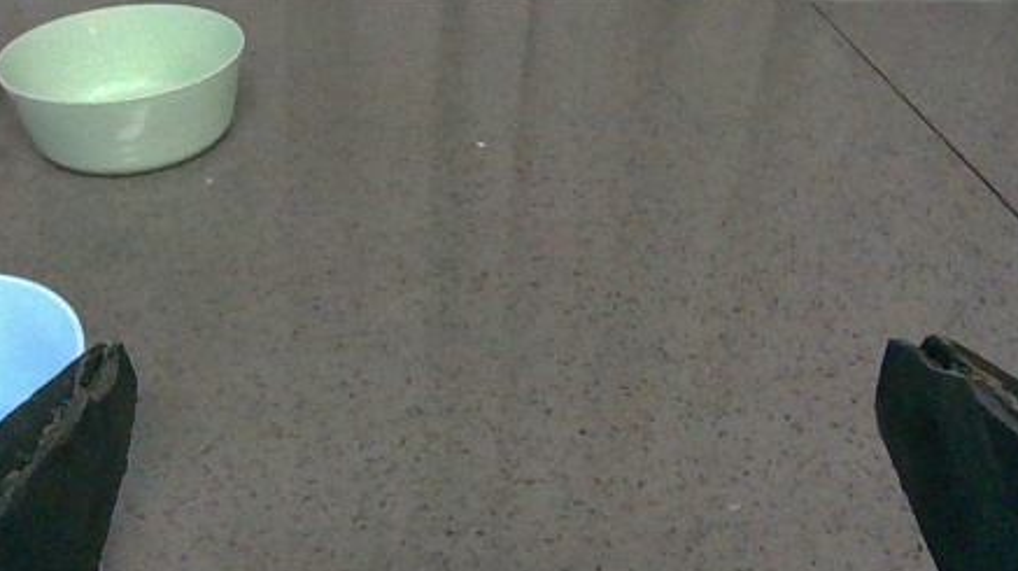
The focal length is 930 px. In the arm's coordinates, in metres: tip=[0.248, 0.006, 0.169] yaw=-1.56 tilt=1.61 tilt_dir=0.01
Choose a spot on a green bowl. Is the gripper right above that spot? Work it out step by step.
Green bowl: at (143, 108)
Going straight down, the gripper lands: below the picture
Gap right in the picture ≈ -0.129 m
Gap up in the picture ≈ 0.293 m
Picture right, in the arm's axes = (cos(yaw), sin(yaw)) = (cos(-1.56), sin(-1.56)) = (0.011, -1.000)
Picture up, in the arm's axes = (-sin(yaw), cos(yaw)) = (1.000, 0.011)
Move = gap right × picture right + gap up × picture up = -0.129 × (0.011, -1.000) + 0.293 × (1.000, 0.011) = (0.292, 0.132) m
New position = tip + move = (0.248, 0.006) + (0.292, 0.132) = (0.540, 0.138) m
Distance to move = √(0.292² + 0.132²) = 0.320 m
Lined up (within 0.02 m)? 0.320 ≥ 0.02, so no
